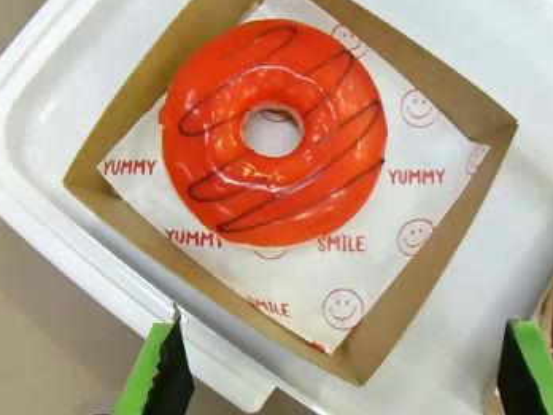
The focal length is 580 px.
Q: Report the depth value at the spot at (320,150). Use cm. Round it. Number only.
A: 22
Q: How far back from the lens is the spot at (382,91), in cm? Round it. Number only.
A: 24
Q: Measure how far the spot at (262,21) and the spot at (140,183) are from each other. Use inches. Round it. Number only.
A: 3
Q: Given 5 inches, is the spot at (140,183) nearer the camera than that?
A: No
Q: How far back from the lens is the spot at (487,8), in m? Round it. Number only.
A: 0.26
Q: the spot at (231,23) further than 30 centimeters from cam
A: No
